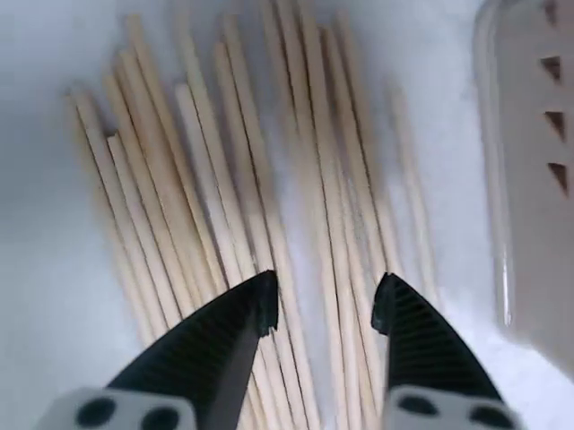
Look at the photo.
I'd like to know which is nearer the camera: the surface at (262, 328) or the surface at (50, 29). The surface at (262, 328) sits closer.
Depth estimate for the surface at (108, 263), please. The surface at (108, 263) sits about 17.0 cm away.
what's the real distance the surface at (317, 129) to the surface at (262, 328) Around 8.8 cm, point to point.
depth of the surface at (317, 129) About 17.1 cm.
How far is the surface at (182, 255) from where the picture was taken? It's 17.4 cm away.
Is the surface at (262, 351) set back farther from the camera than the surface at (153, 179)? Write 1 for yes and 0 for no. 1
